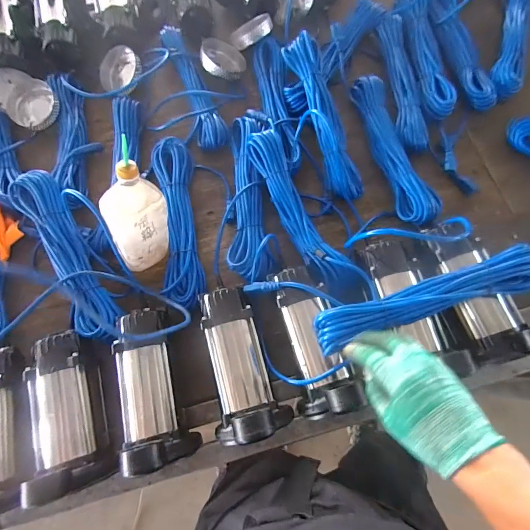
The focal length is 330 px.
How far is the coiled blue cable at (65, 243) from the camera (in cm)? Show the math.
Endpoints: (23, 173), (105, 335)
Real size ≈ 32.7 cm
Apparent size = sqrt((105 - 23)^2 + (335 - 173)^2) = 182 px
Distance = focal length * real size / apparent size = 330 * 32.7 / 182 = 59.3 cm
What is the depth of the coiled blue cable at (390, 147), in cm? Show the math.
Endpoints: (356, 79), (426, 224)
Real size ≈ 33.1 cm
Apparent size = sqrt((426 - 356)^2 + (224 - 79)^2) = 161 px
Distance = focal length * real size / apparent size = 330 * 33.1 / 161 = 67.8 cm
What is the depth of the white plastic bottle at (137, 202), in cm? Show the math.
Endpoints: (121, 134), (141, 271)
Real size ≈ 23.1 cm
Apparent size = sqrt((141 - 121)^2 + (271 - 134)^2) = 138 px
Distance = focal length * real size / apparent size = 330 * 23.1 / 138 = 55.2 cm
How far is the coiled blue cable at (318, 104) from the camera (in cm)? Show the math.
Endpoints: (295, 37), (350, 200)
Real size ≈ 34.7 cm
Apparent size = sqrt((350 - 295)^2 + (200 - 37)^2) = 172 px
Distance = focal length * real size / apparent size = 330 * 34.7 / 172 = 66.6 cm
